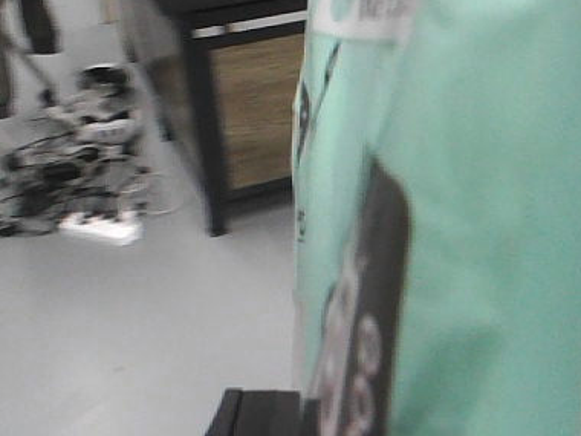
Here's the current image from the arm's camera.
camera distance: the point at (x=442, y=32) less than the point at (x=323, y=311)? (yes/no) yes
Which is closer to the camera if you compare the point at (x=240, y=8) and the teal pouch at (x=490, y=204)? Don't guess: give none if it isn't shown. the teal pouch at (x=490, y=204)
